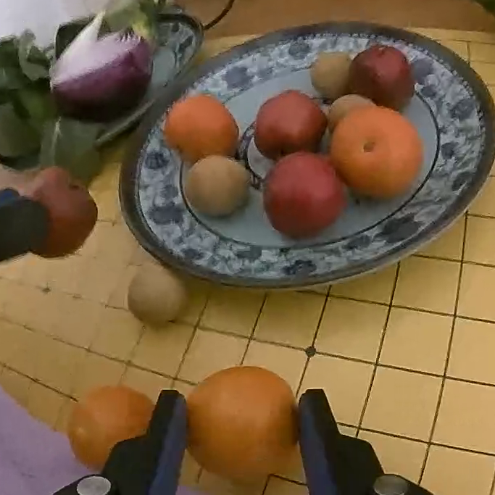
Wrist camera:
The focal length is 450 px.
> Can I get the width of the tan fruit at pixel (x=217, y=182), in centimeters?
~2.8 centimeters
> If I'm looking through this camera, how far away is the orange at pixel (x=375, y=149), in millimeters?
~147 millimeters
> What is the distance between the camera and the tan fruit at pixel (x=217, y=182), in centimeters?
~17.8 centimeters
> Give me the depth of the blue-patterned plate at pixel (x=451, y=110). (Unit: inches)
~6.9 inches
